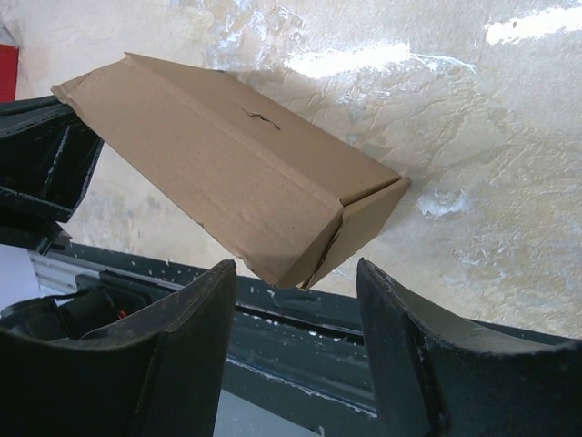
Please estimate how far the box at [292, 199] lies ahead of the gripper tips along its pointing axis. Use m. Number only.
0.028
